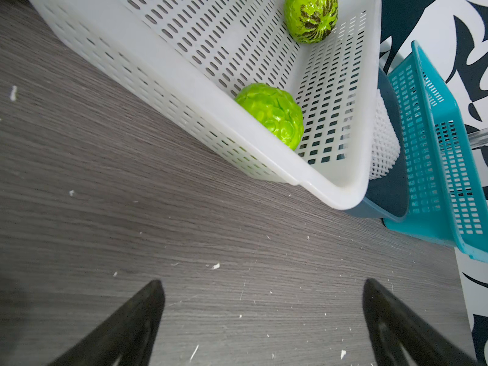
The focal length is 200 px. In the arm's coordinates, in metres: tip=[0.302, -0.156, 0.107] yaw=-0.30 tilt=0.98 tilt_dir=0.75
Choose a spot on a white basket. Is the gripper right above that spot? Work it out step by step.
White basket: pixel (187, 40)
Spot straight below the gripper: (191, 276)
Error right in the image: about -0.029 m
Error up in the image: about 0.210 m
Image right, in the arm's axes = (cos(yaw), sin(yaw)) = (cos(-0.30), sin(-0.30)) = (0.955, -0.296)
Image up, in the arm's axes = (-sin(yaw), cos(yaw)) = (0.296, 0.955)
Move = error right * image right + error up * image up = -0.029 * (0.955, -0.296) + 0.210 * (0.296, 0.955) = (0.034, 0.209) m
Goal = tip + move = (0.302, -0.156) + (0.034, 0.209) = (0.336, 0.053) m
Length of the move = sqrt(0.034^2 + 0.209^2) = 0.212 m
Lined up (within 0.02 m)? 0.212 >= 0.02, so no
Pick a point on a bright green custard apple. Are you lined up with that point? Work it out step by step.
Bright green custard apple: pixel (267, 102)
Spot straight below the gripper: (191, 276)
Error right in the image: about 0.024 m
Error up in the image: about 0.123 m
Image right, in the arm's axes = (cos(yaw), sin(yaw)) = (cos(-0.30), sin(-0.30)) = (0.955, -0.296)
Image up, in the arm's axes = (-sin(yaw), cos(yaw)) = (0.296, 0.955)
Move = error right * image right + error up * image up = 0.024 * (0.955, -0.296) + 0.123 * (0.296, 0.955) = (0.059, 0.110) m
Goal = tip + move = (0.302, -0.156) + (0.059, 0.110) = (0.361, -0.046) m
Length of the move = sqrt(0.059^2 + 0.110^2) = 0.125 m
Lined up (within 0.02 m)? 0.125 >= 0.02, so no
